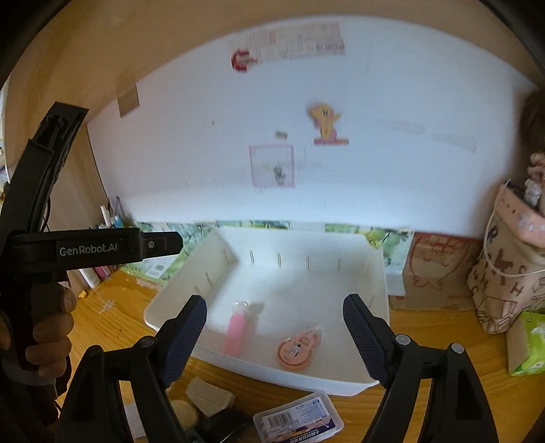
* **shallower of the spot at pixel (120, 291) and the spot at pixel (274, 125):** the spot at pixel (274, 125)
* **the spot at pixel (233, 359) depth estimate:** 0.182 m
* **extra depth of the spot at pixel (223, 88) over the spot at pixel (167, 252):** 0.109 m
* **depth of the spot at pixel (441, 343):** 0.213 m
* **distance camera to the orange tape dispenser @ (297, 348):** 0.249 m
